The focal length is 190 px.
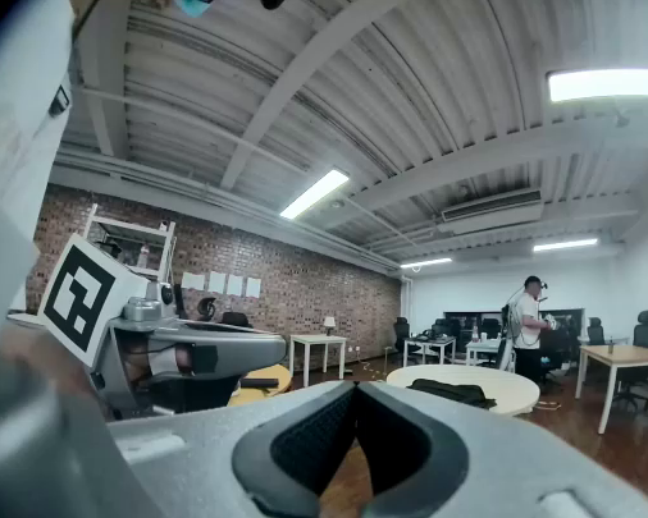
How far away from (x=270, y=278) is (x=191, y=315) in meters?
1.321

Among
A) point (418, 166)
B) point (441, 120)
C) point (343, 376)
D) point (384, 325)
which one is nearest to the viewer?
point (441, 120)

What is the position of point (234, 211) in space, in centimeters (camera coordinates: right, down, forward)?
(-131.4, -70.8, 281.7)

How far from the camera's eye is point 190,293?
2446mm

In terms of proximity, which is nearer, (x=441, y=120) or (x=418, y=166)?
(x=441, y=120)

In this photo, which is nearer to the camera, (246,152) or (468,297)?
(246,152)

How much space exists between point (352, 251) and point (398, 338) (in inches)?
94.65

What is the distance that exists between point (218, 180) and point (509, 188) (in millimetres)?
4192

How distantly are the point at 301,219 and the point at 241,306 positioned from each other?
1.953 m

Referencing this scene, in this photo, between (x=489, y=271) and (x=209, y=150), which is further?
(x=489, y=271)

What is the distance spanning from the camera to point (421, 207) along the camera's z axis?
2964 millimetres

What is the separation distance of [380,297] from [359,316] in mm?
978

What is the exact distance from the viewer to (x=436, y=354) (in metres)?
4.168

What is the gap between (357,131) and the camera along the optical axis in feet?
6.174

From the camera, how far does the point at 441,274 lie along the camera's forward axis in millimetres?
4783

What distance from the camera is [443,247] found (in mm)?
4414

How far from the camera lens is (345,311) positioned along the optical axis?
4.095 m

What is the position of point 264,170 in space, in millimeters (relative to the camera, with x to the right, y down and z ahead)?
(-804, -1169, 2512)

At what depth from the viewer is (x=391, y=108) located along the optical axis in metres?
1.549

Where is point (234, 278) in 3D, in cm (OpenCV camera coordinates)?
(-135.1, 26.5, 287.2)

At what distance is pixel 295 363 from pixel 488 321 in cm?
458.9

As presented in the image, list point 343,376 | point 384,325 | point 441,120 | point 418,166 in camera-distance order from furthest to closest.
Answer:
point 384,325, point 343,376, point 418,166, point 441,120

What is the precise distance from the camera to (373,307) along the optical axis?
4693 millimetres
